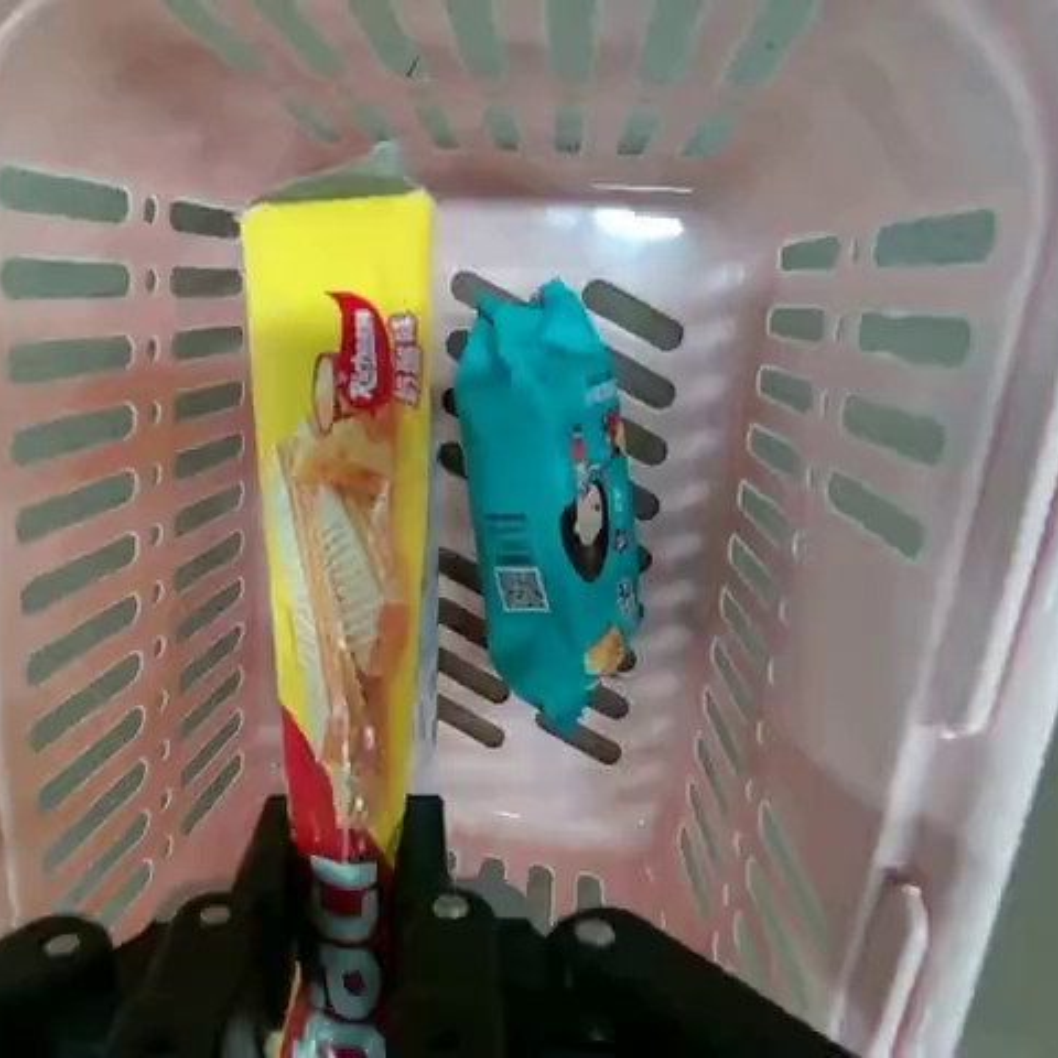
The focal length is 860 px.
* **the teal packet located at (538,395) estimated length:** 118 millimeters
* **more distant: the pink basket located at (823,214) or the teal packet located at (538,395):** The teal packet
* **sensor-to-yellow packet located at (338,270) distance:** 118 millimeters
